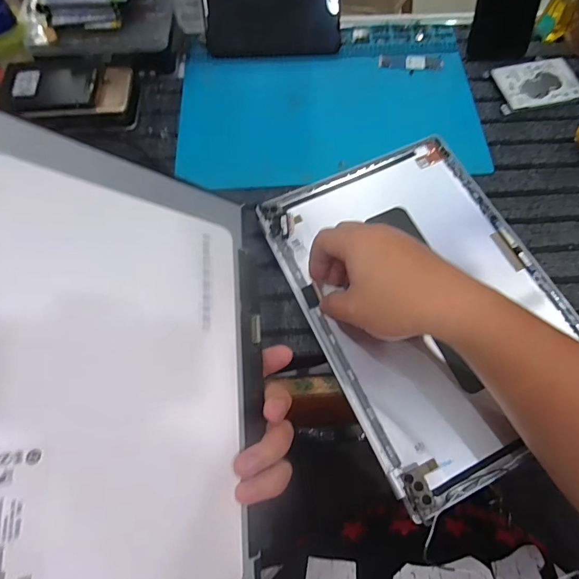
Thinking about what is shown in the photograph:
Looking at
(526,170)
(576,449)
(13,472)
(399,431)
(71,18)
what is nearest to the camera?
(13,472)

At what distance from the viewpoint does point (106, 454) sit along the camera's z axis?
9.56 inches

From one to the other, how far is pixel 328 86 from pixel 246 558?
491mm

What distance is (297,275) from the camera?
403 mm

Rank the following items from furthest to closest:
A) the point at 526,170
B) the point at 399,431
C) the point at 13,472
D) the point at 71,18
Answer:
the point at 71,18 → the point at 526,170 → the point at 399,431 → the point at 13,472

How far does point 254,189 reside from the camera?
17.83 inches

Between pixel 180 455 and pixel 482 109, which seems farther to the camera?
pixel 482 109

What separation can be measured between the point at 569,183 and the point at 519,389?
0.958 feet

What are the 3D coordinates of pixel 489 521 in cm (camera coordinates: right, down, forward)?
(19.5, 22.4, 37.6)

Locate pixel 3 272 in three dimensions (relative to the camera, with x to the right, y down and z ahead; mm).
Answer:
(-143, -8, 231)

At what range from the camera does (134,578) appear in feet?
0.771

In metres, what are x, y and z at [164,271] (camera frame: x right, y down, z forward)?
(-0.083, -0.012, 0.296)

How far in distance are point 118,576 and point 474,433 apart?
0.267 m

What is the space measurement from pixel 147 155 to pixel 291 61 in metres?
0.214

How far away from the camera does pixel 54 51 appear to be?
49.1cm

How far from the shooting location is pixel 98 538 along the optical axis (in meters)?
0.229

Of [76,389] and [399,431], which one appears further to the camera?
[399,431]

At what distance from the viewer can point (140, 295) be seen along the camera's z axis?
280 mm

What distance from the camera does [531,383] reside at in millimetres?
242

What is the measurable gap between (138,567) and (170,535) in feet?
0.071

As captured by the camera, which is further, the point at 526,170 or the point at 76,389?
the point at 526,170

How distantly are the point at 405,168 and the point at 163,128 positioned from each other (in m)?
0.279

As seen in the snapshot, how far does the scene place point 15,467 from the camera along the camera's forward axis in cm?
21.2
